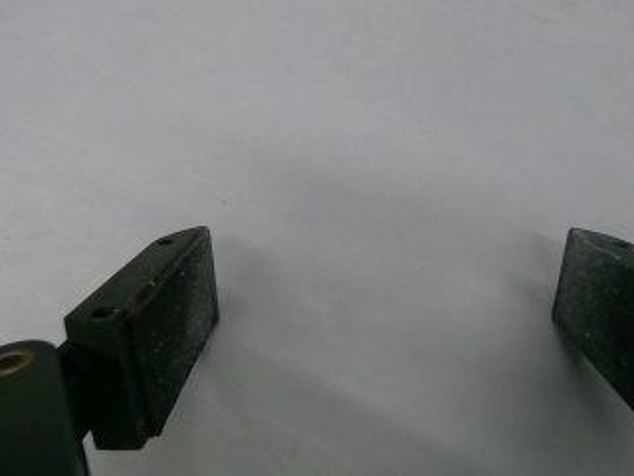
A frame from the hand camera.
camera range to the spot at pixel x=529, y=280:
14cm
lens-to-spot at pixel x=104, y=139 distance:
17cm
depth of the spot at pixel x=579, y=340:
9cm
the spot at pixel x=58, y=262 or the spot at pixel x=137, y=266 farther away:
the spot at pixel x=58, y=262
true distance the spot at pixel x=58, y=262 to the spot at pixel x=104, y=139:
5cm
the spot at pixel x=621, y=94 depth value:
16cm
estimated 3D distance, the spot at pixel x=137, y=266 to the spot at pixel x=579, y=340:
10cm
distance from camera to the spot at pixel x=304, y=32:
18cm
